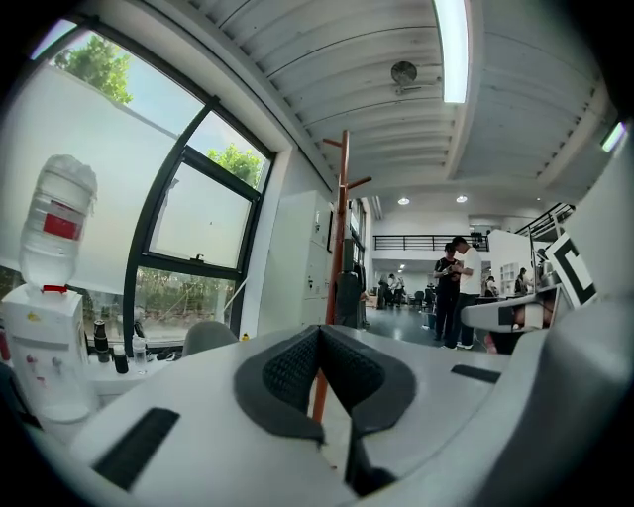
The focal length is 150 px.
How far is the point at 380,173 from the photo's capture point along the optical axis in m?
2.133

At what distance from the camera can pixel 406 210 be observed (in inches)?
203.96

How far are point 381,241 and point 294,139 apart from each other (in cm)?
483.6

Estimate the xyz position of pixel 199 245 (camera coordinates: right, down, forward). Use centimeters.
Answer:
(-93.9, -7.2, 102.1)

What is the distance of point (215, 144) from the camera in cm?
102.4

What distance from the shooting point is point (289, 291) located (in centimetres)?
109.0

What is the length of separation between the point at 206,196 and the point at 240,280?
815mm

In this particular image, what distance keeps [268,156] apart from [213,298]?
65.59 inches

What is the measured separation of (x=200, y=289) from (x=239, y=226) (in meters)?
0.673

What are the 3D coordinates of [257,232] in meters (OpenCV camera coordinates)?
(-0.592, -0.216, 1.413)

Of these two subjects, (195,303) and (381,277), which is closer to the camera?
(195,303)

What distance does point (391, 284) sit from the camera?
17.081 ft

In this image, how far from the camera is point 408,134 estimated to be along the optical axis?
4.381ft

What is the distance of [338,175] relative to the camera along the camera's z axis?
7.750 ft

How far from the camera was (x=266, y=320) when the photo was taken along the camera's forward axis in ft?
3.710

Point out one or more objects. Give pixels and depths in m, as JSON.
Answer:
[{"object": "stand", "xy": [342, 219], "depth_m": 0.443}]

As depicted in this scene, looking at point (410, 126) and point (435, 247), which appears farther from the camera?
point (435, 247)

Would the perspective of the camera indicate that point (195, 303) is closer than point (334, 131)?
Yes
